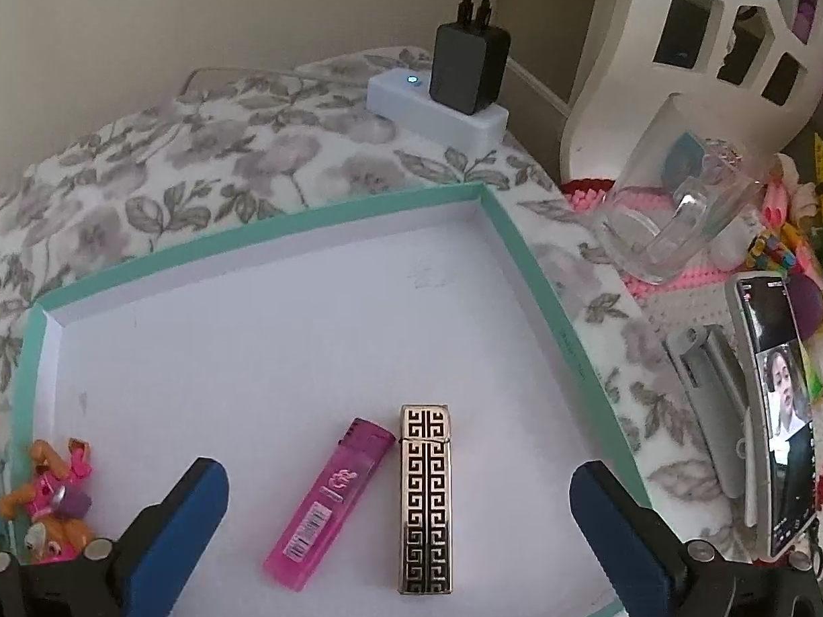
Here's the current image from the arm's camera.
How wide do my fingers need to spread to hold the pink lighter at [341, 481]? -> approximately 1.9 cm
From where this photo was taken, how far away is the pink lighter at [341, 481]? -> approximately 16.4 cm
